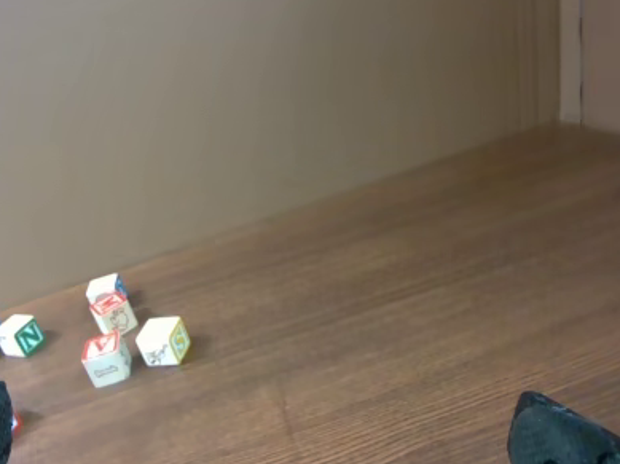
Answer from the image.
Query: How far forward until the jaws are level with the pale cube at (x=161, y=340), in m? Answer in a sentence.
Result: Along the tool axis, the pale cube at (x=161, y=340) sits beyond the tool tip by 0.275 m.
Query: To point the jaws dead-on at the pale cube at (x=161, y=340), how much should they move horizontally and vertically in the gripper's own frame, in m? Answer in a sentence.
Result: In gripper coordinates, pointing the fingers straight at the pale cube at (x=161, y=340) calls for a shift of 0.083 m to the left and 0.189 m down.
